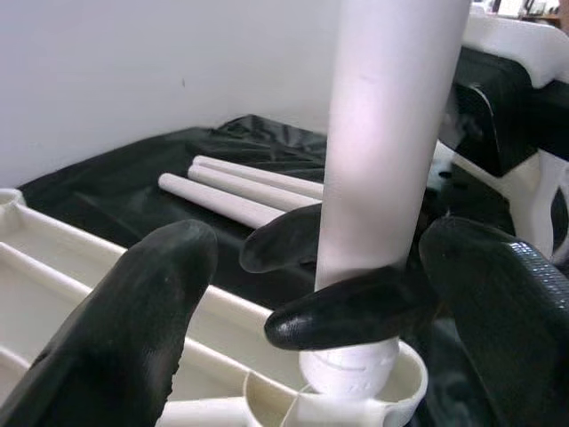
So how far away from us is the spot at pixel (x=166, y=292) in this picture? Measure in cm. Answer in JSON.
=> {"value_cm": 7.0}
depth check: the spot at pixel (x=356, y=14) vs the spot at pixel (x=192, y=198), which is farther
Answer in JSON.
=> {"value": "spot at pixel (x=192, y=198)"}
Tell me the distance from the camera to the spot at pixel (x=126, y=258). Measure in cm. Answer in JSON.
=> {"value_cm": 7.3}
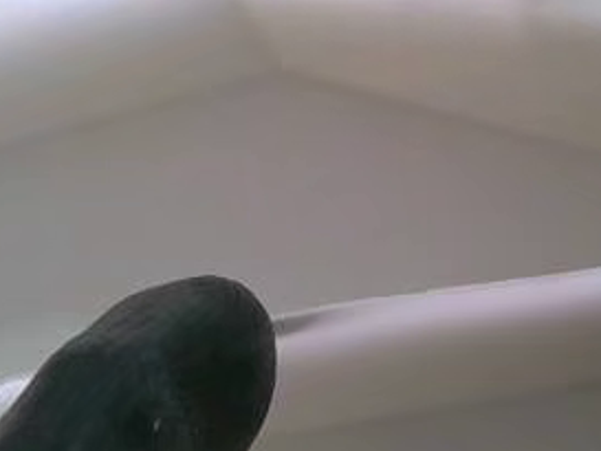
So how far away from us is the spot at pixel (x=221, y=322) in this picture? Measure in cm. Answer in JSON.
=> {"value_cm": 9.1}
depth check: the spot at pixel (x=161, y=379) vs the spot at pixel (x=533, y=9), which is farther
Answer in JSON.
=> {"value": "spot at pixel (x=533, y=9)"}
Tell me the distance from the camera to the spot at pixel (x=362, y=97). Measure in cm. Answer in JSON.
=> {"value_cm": 14.3}
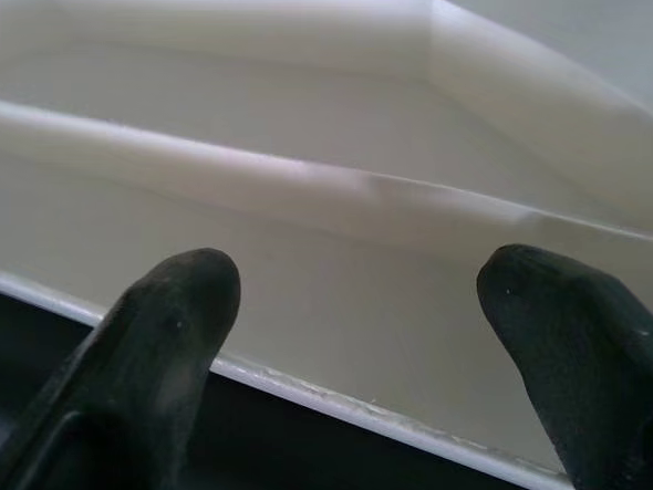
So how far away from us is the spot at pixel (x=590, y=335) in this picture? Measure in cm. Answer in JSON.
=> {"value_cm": 6.6}
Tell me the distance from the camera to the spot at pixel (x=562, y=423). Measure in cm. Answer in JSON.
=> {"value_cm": 7.2}
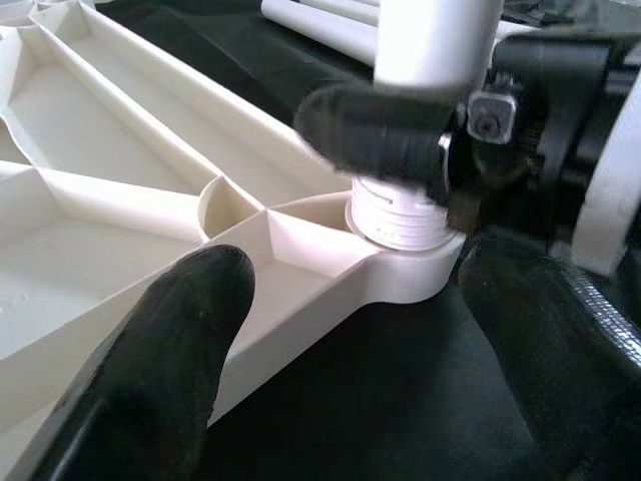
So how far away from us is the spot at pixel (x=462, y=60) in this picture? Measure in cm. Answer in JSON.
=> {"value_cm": 13.1}
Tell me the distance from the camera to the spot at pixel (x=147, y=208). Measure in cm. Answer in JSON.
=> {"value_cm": 21.7}
